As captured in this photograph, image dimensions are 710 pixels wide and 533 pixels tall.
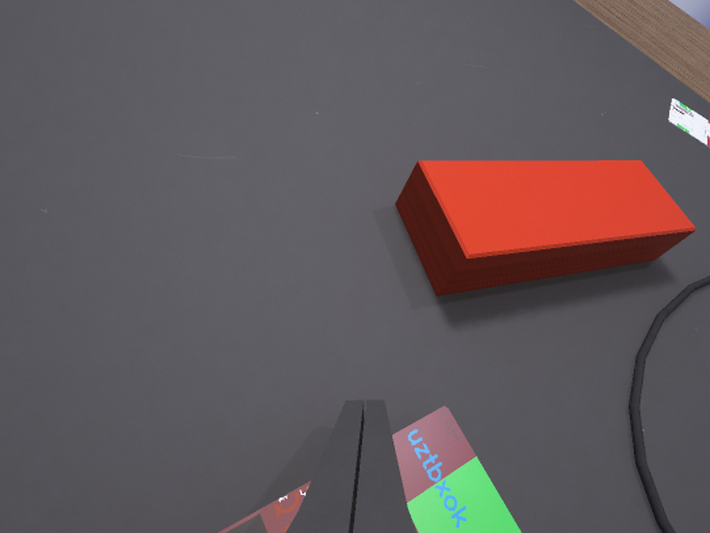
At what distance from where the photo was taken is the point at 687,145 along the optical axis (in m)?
0.369

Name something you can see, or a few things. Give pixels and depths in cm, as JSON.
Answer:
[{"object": "block", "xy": [534, 219], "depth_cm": 20.2}]

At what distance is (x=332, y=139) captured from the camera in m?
0.242

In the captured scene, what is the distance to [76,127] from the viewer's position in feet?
0.655

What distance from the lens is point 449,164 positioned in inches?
8.11

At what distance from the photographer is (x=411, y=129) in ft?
0.876

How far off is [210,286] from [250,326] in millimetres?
21

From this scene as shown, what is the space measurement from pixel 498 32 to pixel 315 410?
0.359 m

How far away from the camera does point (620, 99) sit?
0.380 meters

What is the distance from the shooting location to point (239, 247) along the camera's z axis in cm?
18.9

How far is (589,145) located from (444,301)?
0.668 ft

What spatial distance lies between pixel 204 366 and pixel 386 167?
13.7 centimetres

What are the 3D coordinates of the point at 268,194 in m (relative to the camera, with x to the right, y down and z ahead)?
(-0.038, -0.032, 0.208)

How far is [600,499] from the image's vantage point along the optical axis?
0.555ft

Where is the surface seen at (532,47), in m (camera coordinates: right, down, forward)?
(0.154, -0.188, 0.384)
